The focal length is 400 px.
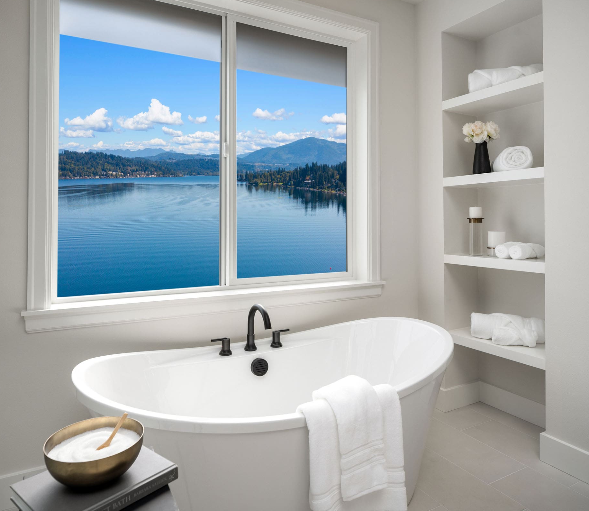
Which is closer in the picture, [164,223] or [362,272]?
[164,223]

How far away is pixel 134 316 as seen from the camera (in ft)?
6.58

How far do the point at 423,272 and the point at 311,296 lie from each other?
3.00 feet

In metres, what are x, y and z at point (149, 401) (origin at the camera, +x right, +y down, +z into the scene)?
(-0.65, 0.66, 1.80)

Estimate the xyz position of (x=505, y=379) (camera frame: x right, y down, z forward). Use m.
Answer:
(1.42, 0.83, 2.70)

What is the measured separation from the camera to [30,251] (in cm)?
179

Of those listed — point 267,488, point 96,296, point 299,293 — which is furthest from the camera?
point 299,293

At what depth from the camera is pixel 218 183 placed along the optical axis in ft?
7.91

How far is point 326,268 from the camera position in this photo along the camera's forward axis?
275cm

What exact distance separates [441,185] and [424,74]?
80cm

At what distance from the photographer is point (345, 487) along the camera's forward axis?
131 cm

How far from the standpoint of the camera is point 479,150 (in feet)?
8.43

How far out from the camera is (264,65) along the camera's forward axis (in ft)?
8.30

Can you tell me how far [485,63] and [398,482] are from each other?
270 cm

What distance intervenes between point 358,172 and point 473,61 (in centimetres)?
113

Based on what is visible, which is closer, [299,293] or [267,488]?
[267,488]

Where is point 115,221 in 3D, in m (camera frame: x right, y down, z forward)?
(-0.97, -0.18, 2.19)

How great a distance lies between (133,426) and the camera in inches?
36.9

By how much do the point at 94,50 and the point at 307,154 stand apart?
52.9 inches

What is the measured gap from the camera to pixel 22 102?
1769 mm

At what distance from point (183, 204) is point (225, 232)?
0.96 feet

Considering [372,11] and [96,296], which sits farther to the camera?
[372,11]

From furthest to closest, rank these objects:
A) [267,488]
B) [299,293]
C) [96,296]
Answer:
[299,293], [96,296], [267,488]
